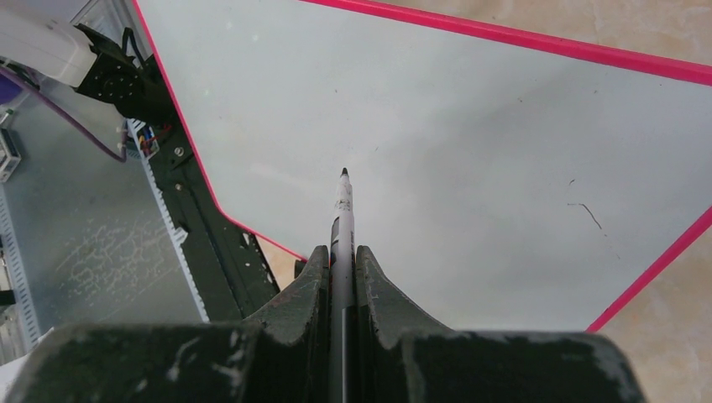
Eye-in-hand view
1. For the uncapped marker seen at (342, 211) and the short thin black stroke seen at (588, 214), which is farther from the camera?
the short thin black stroke
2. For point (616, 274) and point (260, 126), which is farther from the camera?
point (260, 126)
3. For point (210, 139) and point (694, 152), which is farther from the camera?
point (210, 139)
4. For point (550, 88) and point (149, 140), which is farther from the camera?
point (149, 140)
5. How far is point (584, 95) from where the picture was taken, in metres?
0.17 m
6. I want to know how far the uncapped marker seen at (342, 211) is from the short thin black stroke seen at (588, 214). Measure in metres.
0.14 m
